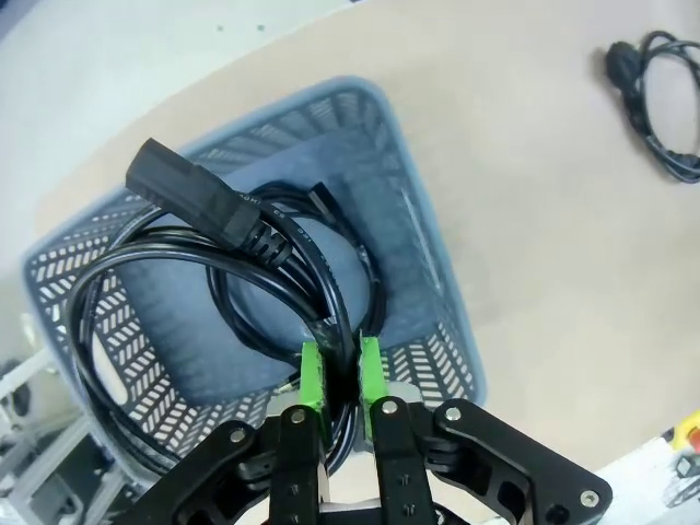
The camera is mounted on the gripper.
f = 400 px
Based on this photo, what's the distance between the point at (672, 271) and the point at (636, 137) in centimetres? No need to be exact.
15 cm
Need depth of the point at (636, 137) from the camera. [centimetres] No need to be exact.
31 cm
Distance from camera to the point at (273, 340): does it exceed 50 cm?
no
distance from camera to the point at (225, 407) in centimetres? No need to be exact.
37 cm
Please report the distance between the lens and the point at (672, 271). [centimetres] No need to be exact.
34 cm
Can you tell how far the point at (237, 159) is from the camera in centimetres? No need to be exact.
29 cm
please estimate depth for the point at (583, 171)
[centimetres] No need to be exact.
32 cm
The point at (470, 115) from the point at (583, 171), distance in centimetres? No need to be exact.
12 cm
